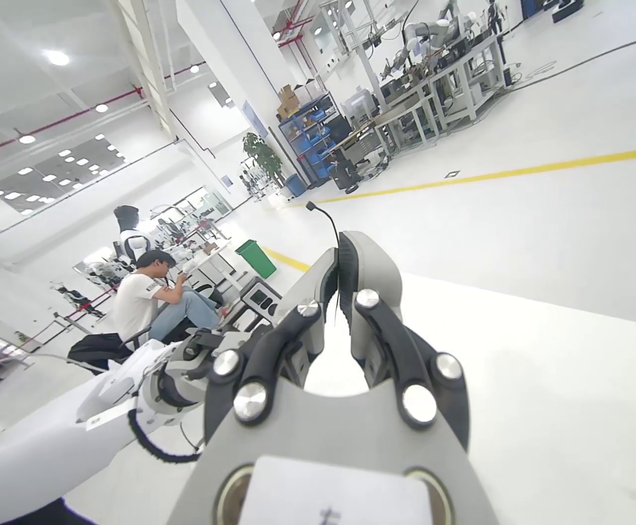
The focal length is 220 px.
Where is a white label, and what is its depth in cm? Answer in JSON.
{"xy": [288, 491], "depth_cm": 4.5}
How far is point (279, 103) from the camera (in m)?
4.713
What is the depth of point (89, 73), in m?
4.137
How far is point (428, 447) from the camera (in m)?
0.052
